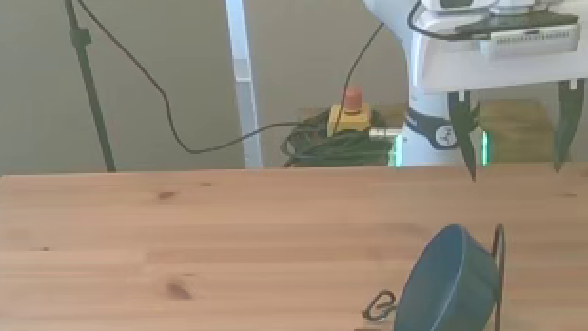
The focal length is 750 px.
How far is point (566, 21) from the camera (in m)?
0.683
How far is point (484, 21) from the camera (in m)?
0.674
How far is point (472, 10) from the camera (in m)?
0.661
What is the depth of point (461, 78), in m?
0.705
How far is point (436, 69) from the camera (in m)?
0.702
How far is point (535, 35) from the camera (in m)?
0.689
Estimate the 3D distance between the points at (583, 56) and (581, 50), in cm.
0.6
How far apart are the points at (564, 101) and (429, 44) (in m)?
0.148
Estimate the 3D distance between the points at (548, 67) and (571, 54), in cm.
2.3
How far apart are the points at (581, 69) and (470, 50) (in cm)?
10.6
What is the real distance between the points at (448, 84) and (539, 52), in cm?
8.8
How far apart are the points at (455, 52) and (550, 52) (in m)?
0.088
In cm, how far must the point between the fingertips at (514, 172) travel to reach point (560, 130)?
6.3
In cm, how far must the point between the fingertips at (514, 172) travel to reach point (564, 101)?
8.8
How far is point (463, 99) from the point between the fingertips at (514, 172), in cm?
10.1
